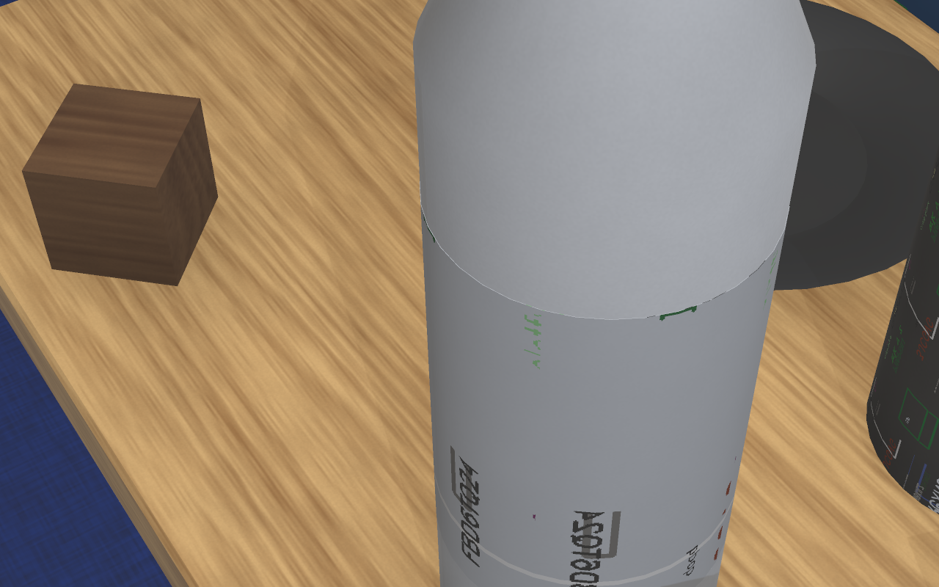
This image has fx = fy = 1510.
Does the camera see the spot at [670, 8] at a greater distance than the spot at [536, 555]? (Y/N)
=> N
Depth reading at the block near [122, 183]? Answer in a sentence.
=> It's about 47.2 cm away.
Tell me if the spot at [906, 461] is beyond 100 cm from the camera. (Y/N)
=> N
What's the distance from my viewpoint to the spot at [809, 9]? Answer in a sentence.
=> It's 57.9 cm away.
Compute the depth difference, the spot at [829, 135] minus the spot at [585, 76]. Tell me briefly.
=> Approximately 29.0 cm.
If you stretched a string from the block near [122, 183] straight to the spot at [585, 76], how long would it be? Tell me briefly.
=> Somewhere around 25.2 cm.
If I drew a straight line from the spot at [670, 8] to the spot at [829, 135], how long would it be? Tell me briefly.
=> 31.0 cm or so.
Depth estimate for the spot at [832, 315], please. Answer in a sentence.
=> It's 49.0 cm away.
